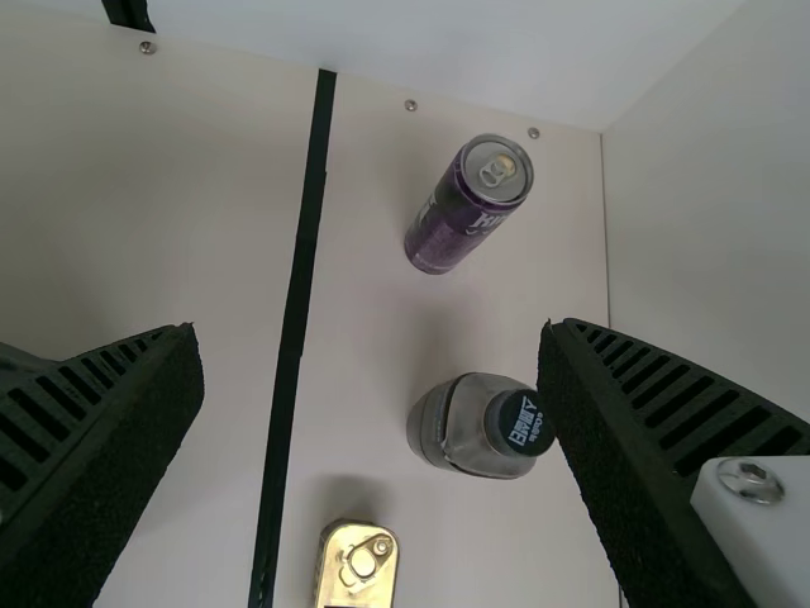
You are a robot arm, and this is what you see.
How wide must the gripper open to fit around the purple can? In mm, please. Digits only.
52
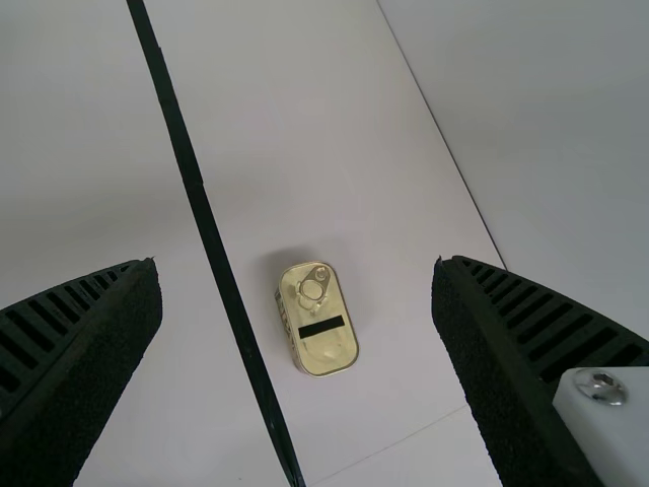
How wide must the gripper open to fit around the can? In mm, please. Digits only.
60
